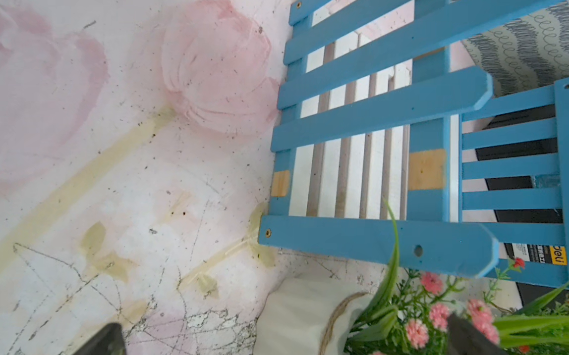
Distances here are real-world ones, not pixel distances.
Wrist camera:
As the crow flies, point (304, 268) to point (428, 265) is 15.3 cm.
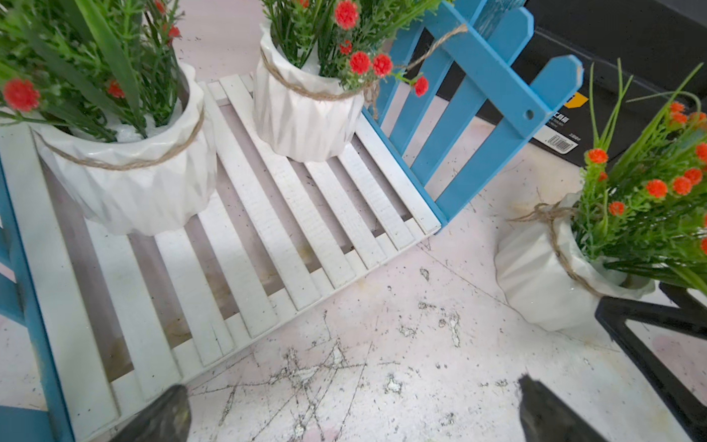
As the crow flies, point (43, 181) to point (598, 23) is 45.3 cm.
